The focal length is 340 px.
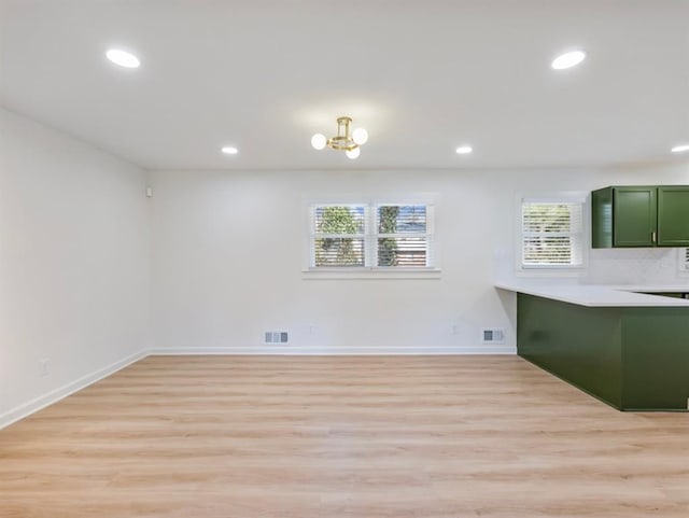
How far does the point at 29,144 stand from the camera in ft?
9.45

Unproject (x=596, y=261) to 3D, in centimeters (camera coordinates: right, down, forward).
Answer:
(338, 3, 459)

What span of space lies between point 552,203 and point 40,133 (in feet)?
18.8

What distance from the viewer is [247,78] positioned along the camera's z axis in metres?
2.22

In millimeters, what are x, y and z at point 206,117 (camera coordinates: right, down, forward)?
(-1164, -1187, 2881)

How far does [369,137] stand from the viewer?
132 inches

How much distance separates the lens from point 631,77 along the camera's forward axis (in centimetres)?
224

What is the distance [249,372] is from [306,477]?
6.93 feet

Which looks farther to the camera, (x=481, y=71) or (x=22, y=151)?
(x=22, y=151)

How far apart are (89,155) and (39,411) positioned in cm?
247

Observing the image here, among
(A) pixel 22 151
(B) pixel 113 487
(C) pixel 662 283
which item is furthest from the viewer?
(C) pixel 662 283

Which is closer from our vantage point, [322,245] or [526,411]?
[526,411]

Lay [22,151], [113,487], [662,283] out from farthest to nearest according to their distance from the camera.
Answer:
[662,283], [22,151], [113,487]

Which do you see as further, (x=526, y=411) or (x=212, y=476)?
(x=526, y=411)

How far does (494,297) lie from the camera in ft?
15.1

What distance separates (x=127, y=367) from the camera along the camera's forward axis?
162 inches

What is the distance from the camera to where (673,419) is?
2.73 m

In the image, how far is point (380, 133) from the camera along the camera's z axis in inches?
128

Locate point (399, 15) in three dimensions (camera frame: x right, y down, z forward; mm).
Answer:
(269, -1182, 1664)

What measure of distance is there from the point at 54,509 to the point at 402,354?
3.64 metres

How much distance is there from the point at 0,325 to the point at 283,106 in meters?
2.76

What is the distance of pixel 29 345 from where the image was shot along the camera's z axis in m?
2.87

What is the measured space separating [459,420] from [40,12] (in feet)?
11.8
